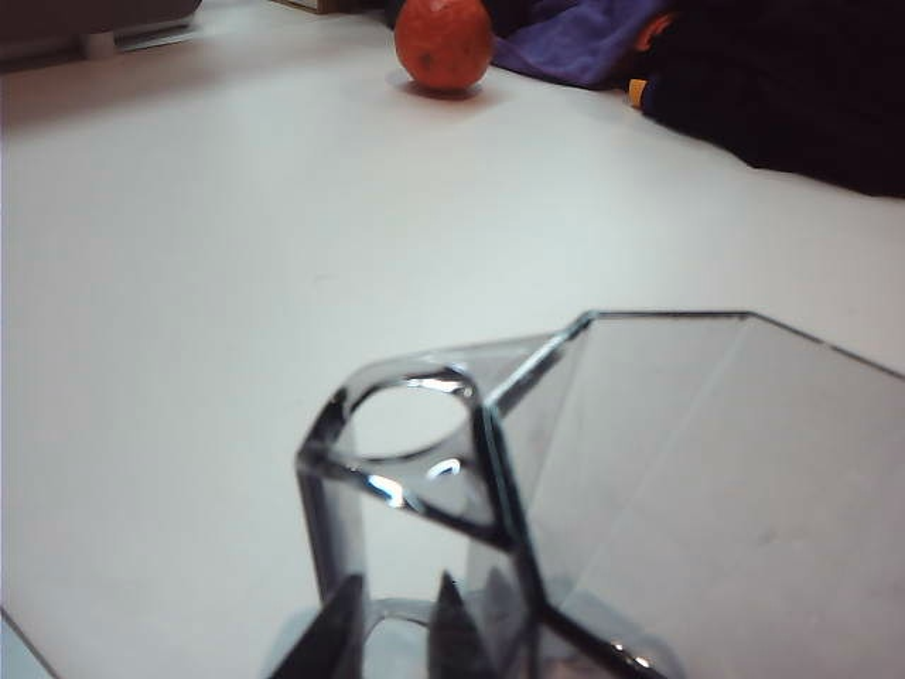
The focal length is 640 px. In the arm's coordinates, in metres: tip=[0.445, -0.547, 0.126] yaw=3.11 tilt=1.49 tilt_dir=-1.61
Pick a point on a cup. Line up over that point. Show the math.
Cup: at (679, 483)
Spot straight below the gripper: below the image
Error right in the image ≈ 0.087 m
Error up in the image ≈ 0.101 m
Image right, in the arm's axes = (cos(yaw), sin(yaw)) = (cos(3.11), sin(3.11)) = (-1.000, 0.032)
Image up, in the arm's axes = (-sin(yaw), cos(yaw)) = (-0.032, -1.000)
Move = error right × image right + error up × image up = 0.087 × (-1.000, 0.032) + 0.101 × (-0.032, -1.000) = (-0.090, -0.098) m
Target = tip + move = (0.445, -0.547) + (-0.090, -0.098) = (0.355, -0.645) m
Length of the move = √((-0.090)² + (-0.098)²) = 0.133 m
Already lined up (within 0.02 m)? 0.133 ≥ 0.02, so no
